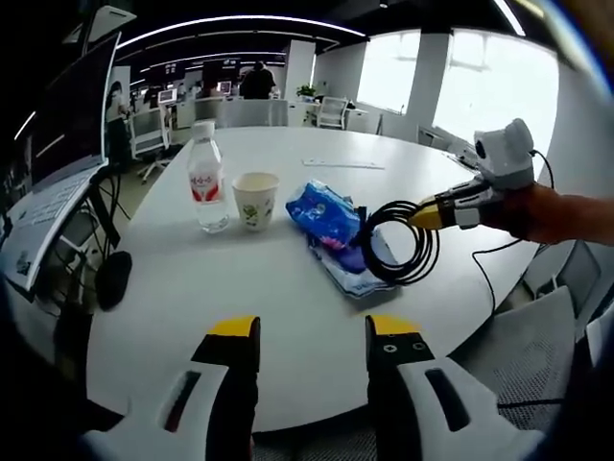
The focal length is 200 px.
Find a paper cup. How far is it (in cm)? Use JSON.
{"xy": [247, 191], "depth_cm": 27.4}
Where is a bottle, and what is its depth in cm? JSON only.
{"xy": [205, 173], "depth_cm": 24.4}
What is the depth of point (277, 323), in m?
0.211
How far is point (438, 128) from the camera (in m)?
2.255
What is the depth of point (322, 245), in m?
0.313
